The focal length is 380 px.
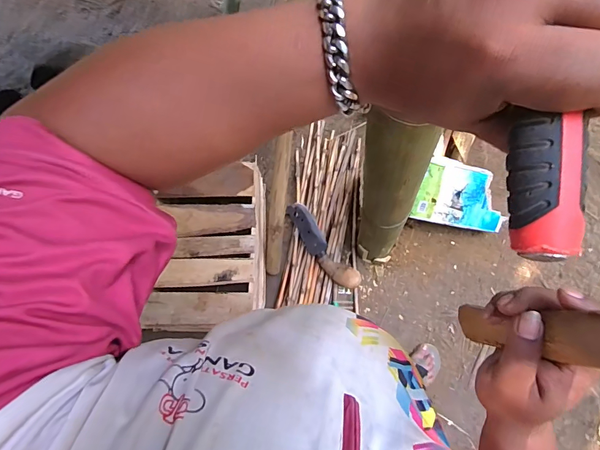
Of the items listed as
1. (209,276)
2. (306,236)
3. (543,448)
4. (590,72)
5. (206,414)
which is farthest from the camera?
(306,236)

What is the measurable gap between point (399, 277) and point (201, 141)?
1.248 meters

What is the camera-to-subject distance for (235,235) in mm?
1298

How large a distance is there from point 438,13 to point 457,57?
2.0cm

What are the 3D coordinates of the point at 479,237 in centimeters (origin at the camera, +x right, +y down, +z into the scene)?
(65.8, 4.6, 135.4)

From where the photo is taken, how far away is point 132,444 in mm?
170

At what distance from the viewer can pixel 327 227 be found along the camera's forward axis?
55.07 inches

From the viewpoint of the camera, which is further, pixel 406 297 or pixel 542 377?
pixel 406 297

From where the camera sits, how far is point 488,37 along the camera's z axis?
13.4 centimetres

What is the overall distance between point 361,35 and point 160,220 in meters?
0.163

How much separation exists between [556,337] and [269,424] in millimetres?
200

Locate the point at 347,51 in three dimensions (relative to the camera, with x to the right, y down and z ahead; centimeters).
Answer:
(2.4, -8.6, 19.0)

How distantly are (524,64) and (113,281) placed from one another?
8.71 inches

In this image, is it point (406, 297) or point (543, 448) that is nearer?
point (543, 448)

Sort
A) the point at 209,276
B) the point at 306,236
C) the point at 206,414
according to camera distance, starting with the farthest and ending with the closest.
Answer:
the point at 306,236
the point at 209,276
the point at 206,414

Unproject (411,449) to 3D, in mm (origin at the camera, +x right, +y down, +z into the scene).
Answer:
(81, 162, 269)

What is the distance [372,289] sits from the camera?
1381 millimetres

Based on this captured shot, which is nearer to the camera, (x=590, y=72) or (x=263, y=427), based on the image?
(x=590, y=72)

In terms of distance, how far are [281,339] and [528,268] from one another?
1.373 m

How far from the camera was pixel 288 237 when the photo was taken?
1.448m

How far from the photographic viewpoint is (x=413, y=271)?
1392 mm

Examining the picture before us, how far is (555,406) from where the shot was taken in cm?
26.0

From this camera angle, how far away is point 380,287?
1.381 m
